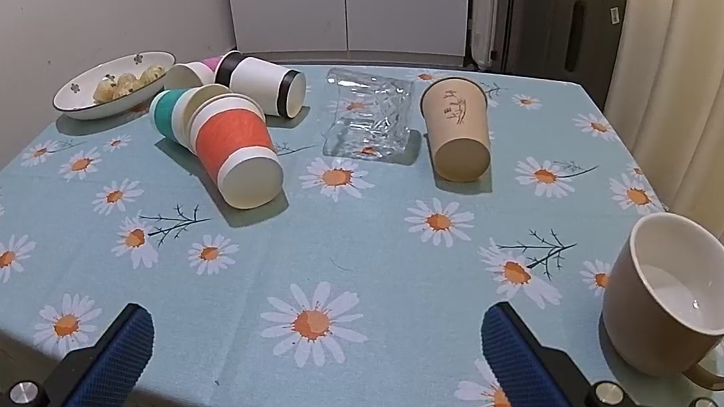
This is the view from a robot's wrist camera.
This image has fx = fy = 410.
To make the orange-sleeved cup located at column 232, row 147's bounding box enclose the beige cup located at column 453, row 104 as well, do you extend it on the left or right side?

right

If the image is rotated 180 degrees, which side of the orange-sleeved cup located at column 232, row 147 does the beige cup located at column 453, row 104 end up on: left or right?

left

